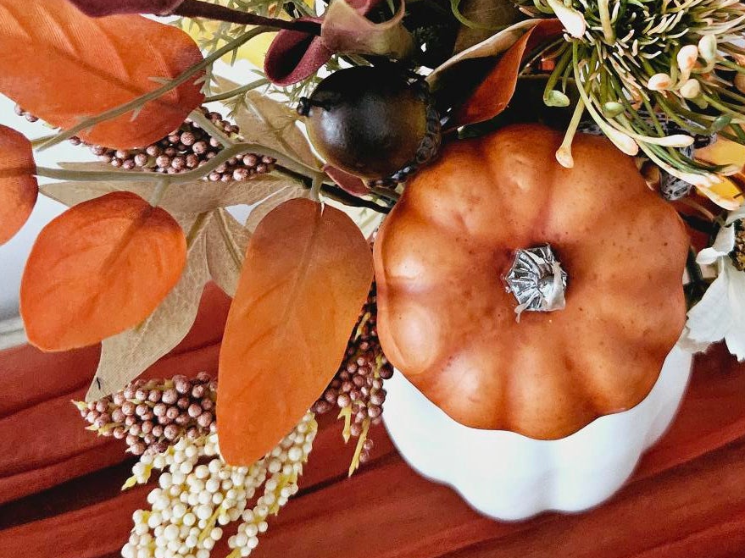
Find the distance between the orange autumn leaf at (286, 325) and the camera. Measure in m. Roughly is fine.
approximately 0.48 metres
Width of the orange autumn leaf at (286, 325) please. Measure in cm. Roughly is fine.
approximately 4 centimetres
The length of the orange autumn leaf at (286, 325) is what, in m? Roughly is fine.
approximately 0.10 metres
